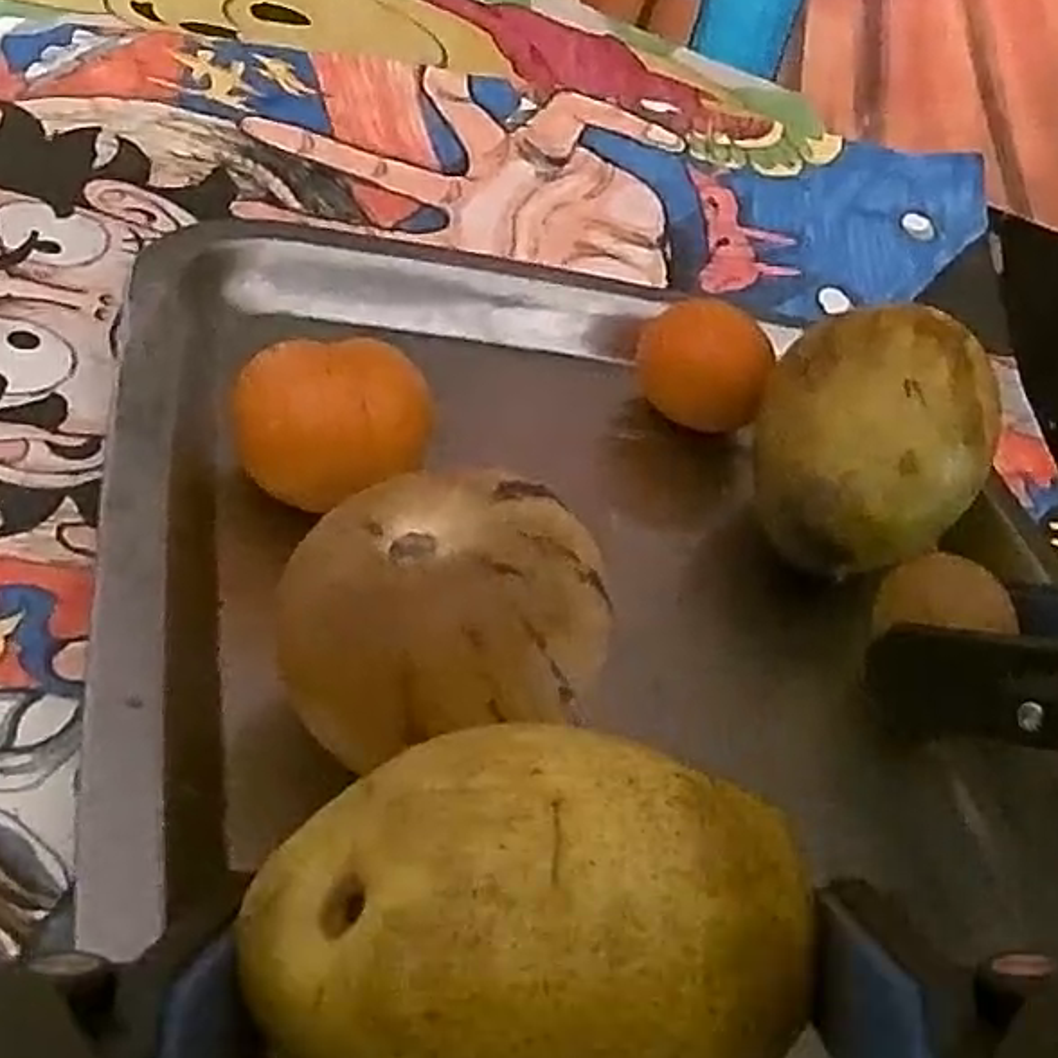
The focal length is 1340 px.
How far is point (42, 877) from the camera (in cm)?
15.9
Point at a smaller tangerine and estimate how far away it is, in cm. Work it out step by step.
Location: (704, 364)
Edges: (678, 426), (724, 303)
Span in pixels = √((724 - 678)² + (426 - 303)²) = 131 px
Actual span ≈ 3.1 cm
Depth = focal length × actual span / span in pixels = 1340 × 3.1 / 131 = 31.7 cm
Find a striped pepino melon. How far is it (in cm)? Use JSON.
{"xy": [443, 616], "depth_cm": 17.6}
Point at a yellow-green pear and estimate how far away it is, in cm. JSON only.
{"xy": [529, 958], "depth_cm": 11.8}
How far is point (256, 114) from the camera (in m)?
0.360
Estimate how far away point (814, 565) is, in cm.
26.8
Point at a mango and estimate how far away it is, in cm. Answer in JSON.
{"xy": [875, 436], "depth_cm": 25.7}
